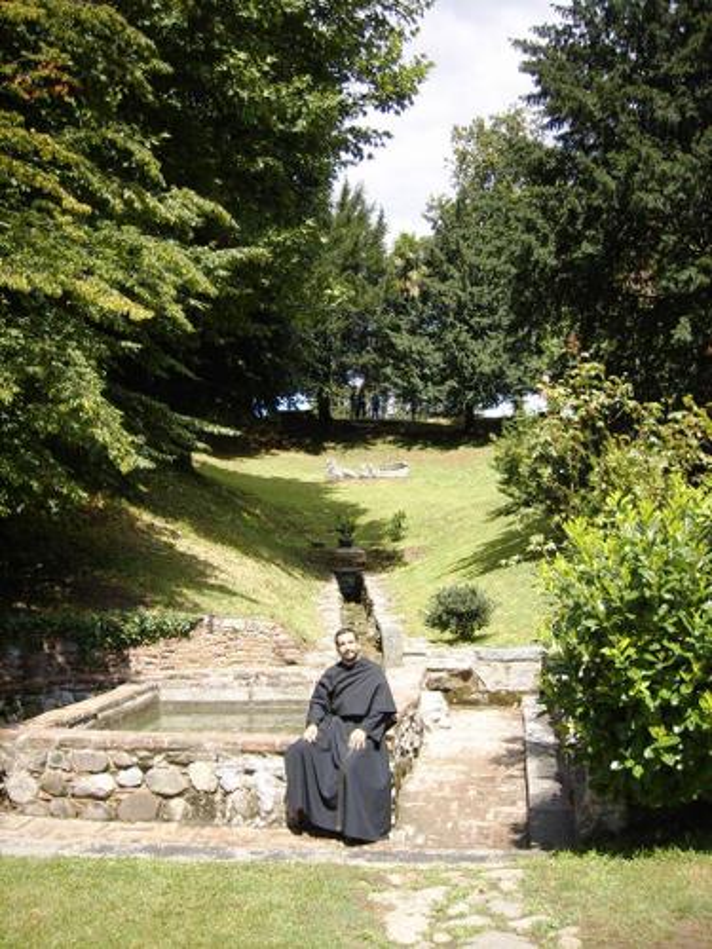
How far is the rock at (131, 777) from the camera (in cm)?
725.8
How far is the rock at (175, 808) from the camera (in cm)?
722.7
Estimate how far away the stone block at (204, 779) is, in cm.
719.9
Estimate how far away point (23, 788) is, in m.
7.35
